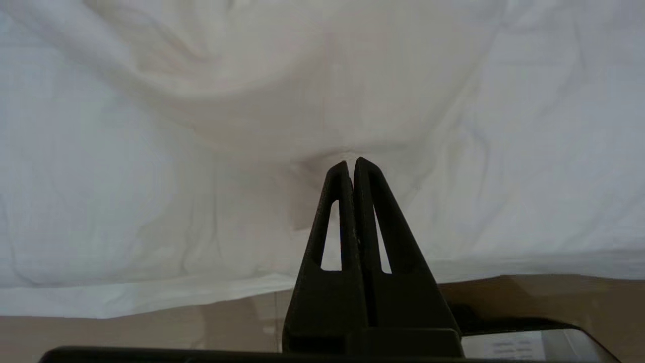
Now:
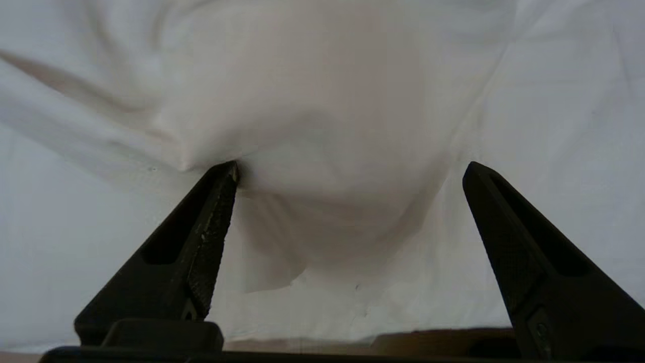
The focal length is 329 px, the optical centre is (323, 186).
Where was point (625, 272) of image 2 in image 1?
[570, 216]
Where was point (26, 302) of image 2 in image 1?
[71, 234]
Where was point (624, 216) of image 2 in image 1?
[573, 172]
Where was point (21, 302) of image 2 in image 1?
[66, 234]
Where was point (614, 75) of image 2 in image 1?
[571, 64]
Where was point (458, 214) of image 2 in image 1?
[454, 165]
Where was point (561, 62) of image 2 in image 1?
[535, 50]
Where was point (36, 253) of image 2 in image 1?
[82, 189]
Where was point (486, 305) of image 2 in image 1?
[469, 242]
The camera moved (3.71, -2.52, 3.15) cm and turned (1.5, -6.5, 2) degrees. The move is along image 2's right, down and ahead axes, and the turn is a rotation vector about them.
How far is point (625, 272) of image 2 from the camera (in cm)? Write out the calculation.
Same point in image 1: (570, 216)
Lens distortion: small
With the camera's turn undone = (570, 216) rotated by (-1.5, 6.5, -2) degrees = (636, 218)
Shift in y = 218 - 272 = -54 px
Pixels from centre = 218 - 186 = 32 px
Depth = (focal length * move down - pixels from centre * move ahead) / shift = (329 * (-2.52) - 32 * 3.15) / (-54) = (-829.08 - 100.8) / (-54) = -929.88 / (-54) = 17.2 cm
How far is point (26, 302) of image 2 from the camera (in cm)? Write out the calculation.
Same point in image 1: (71, 234)
Lens distortion: small
With the camera's turn undone = (71, 234) rotated by (-1.5, 6.5, -2) degrees = (127, 246)
Shift in x = 127 - 26 = 101 px
Pixels from centre = 127 - 323 = -196 px
Depth = (focal length * move right - pixels from centre * move ahead) / shift = (329 * 3.71 - (-196) * 3.15) / 101 = (1220.59 - (-617.4)) / 101 = 1837.99 / 101 = 18.2 cm
